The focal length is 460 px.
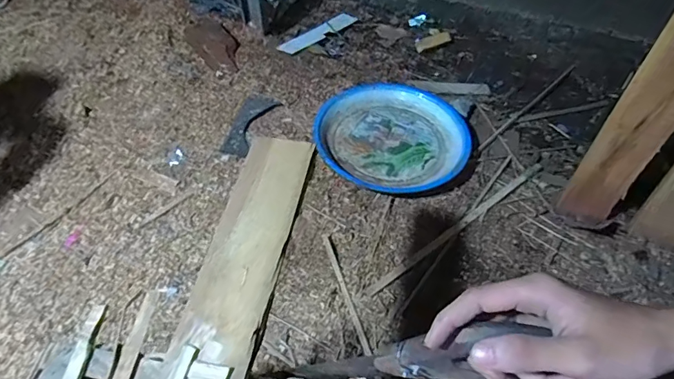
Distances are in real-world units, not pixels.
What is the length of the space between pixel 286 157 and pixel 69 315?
65.4cm

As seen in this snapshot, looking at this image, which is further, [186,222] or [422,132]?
[422,132]

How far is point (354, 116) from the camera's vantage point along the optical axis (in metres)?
1.253

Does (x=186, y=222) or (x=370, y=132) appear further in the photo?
(x=370, y=132)

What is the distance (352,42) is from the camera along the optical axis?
1.515 m

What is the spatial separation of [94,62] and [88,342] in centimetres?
114.9

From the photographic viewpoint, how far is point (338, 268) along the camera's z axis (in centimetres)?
96.1

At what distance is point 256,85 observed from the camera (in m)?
1.309

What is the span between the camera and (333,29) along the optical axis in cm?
153.7

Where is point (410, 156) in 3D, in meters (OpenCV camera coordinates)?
(0.186, -0.085, 1.155)

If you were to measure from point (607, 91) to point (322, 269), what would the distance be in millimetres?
1039

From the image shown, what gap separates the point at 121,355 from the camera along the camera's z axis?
48.2 centimetres

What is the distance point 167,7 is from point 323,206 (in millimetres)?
987

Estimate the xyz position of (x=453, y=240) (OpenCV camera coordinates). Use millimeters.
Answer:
(260, 113, 1010)

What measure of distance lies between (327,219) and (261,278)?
1.806 ft

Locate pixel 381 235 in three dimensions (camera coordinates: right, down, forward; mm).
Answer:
(99, 101, 1009)

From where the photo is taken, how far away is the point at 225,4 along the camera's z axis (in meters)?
1.632

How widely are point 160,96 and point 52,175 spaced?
1.108 ft

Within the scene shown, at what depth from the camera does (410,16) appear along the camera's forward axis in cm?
158.2

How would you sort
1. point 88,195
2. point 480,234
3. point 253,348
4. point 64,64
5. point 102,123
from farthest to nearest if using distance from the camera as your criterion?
point 64,64, point 102,123, point 88,195, point 480,234, point 253,348

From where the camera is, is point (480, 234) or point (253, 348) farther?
point (480, 234)

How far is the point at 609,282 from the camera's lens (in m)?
0.935

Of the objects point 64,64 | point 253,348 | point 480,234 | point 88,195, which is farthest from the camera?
point 64,64
